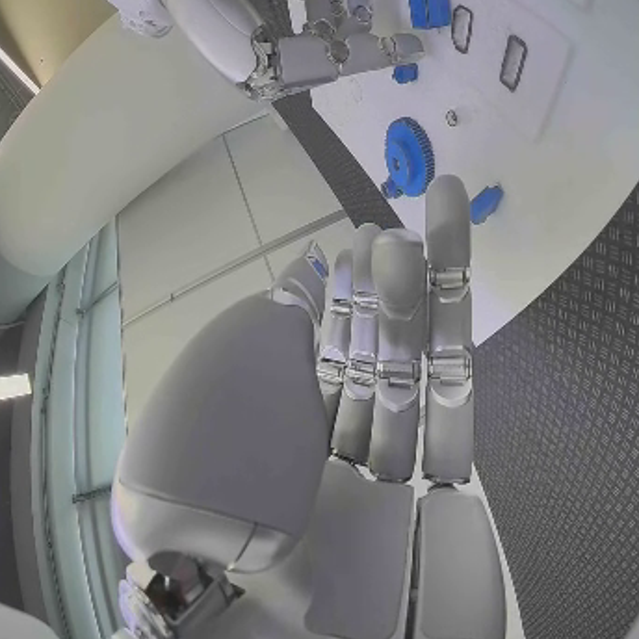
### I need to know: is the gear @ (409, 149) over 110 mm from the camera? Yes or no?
Yes.

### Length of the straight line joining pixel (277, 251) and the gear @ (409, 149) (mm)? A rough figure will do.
The 3D distance between pixel (277, 251) and the gear @ (409, 149) comes to 1018 mm.

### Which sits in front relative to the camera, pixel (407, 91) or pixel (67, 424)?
In the comparison between pixel (407, 91) and pixel (67, 424), the closer to the camera is pixel (407, 91).

